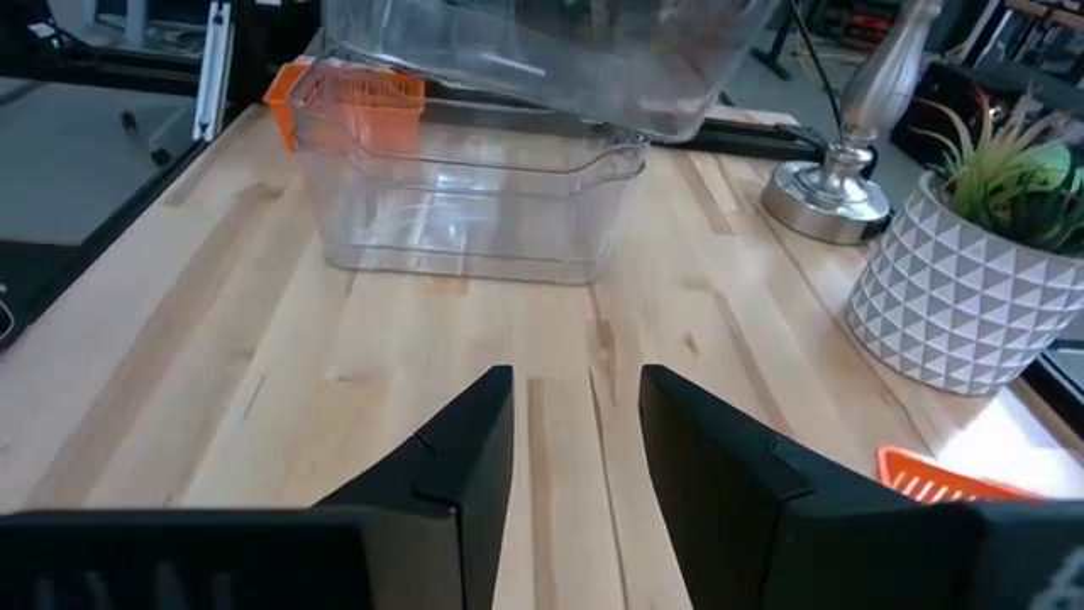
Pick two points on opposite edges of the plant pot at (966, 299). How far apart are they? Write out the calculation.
Actual size ≈ 12.0 cm
Opposite edges: (918, 381), (1001, 237)
Size in the image = √((1001 - 918)² + (381 - 237)²) = 166 px
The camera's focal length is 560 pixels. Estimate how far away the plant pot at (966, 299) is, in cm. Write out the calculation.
Depth = focal length × actual size / size in the image = 560 × 12.0 / 166 = 40.5 cm
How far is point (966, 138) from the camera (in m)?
0.373
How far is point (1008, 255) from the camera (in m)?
0.348
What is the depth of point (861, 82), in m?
0.526
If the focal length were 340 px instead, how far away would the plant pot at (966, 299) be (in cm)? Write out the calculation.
Depth = focal length × actual size / size in the image = 340 × 12.0 / 166 = 24.6 cm
